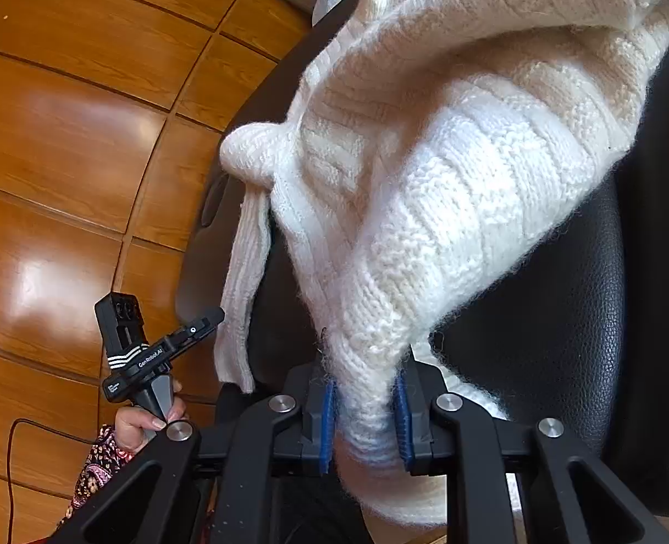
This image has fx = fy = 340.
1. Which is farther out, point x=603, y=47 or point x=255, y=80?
Point x=255, y=80.
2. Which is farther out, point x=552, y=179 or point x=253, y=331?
Point x=253, y=331.
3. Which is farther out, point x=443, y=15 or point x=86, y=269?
Point x=86, y=269.
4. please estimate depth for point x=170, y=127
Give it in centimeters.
Roughly 88 cm.
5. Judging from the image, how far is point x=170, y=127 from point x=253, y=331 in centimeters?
Roughly 83 cm.
